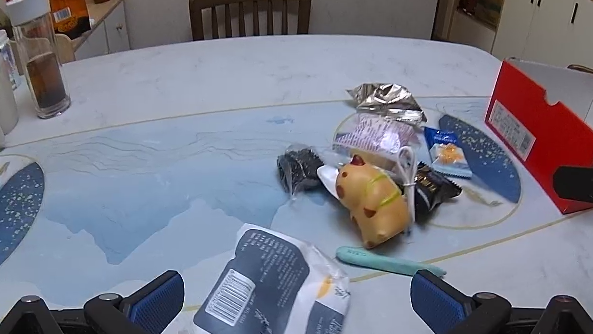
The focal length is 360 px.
Operator: For someone behind the camera facing the same way, is the red box at (554,115) on their right-hand side?
Robot: Yes
Operator: Suppose you stand behind the camera facing the same way. Which shoulder, right or left, is the red box at (554,115) farther from?
Robot: Left
